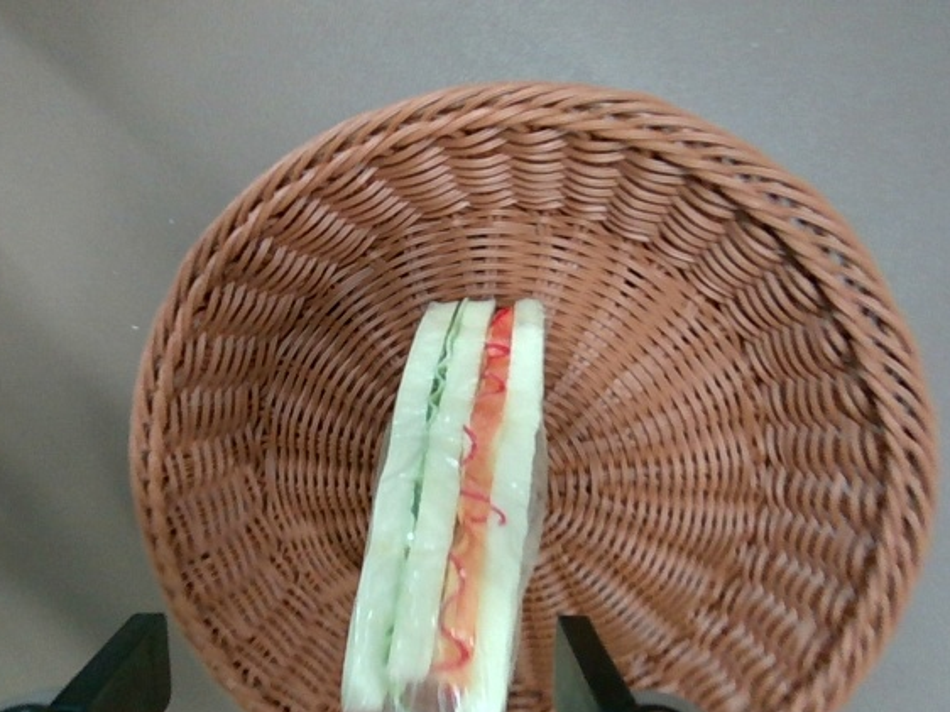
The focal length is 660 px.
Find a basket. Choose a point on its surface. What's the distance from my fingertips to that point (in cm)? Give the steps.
Where the fingertips would meet: pixel (366, 624), depth ≈ 16.3 cm
Basket: pixel (715, 340), depth ≈ 25.9 cm
Forward = object depth − fingertip depth = 25.9 − 16.3 = 9.6 cm
Right of the fingertips ≈ 13.1 cm
Down from the fingertips ≈ -8.2 cm
Total distance = √(forward² + right² + down²) = √(9.6² + 13.1² + (-8.2)²) = 18.2 cm
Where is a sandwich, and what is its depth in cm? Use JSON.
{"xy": [452, 525], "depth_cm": 20.2}
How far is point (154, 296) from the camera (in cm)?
30.2
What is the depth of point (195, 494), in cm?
28.1
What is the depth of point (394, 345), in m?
0.276
